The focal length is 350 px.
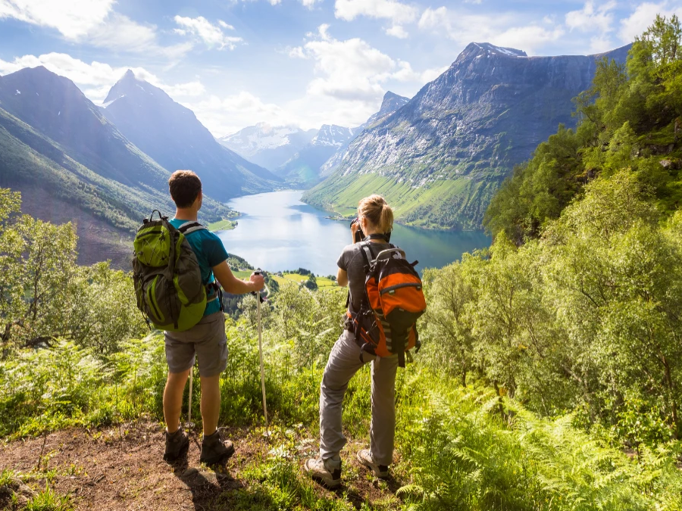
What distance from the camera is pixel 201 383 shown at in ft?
12.4

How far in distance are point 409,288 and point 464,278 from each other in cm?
3622

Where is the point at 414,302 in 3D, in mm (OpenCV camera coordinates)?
(692, 442, 3237)

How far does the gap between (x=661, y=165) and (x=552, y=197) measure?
11612 mm

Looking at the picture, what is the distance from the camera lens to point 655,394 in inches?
685

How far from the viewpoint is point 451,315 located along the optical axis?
110 ft

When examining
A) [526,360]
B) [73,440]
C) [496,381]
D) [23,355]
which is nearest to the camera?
[73,440]

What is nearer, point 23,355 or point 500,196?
point 23,355

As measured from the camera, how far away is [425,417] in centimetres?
380

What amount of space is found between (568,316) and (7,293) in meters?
35.7

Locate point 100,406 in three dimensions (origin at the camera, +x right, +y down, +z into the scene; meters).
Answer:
(-3.42, 2.15, 4.98)

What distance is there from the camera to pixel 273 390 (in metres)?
5.44

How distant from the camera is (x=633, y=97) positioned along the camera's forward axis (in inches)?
1855

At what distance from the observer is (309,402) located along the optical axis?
5305 millimetres

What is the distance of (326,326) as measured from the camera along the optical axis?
2765 cm

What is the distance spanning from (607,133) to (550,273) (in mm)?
41998

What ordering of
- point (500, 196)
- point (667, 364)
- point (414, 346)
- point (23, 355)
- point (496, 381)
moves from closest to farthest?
1. point (414, 346)
2. point (23, 355)
3. point (667, 364)
4. point (496, 381)
5. point (500, 196)

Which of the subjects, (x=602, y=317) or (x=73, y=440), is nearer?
(x=73, y=440)

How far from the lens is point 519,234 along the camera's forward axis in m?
55.8

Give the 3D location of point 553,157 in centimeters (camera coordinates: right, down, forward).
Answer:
(3554, -1642, 5707)

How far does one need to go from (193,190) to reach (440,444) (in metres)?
3.78

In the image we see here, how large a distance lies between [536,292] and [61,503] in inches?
1142

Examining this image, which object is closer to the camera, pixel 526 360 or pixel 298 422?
pixel 298 422
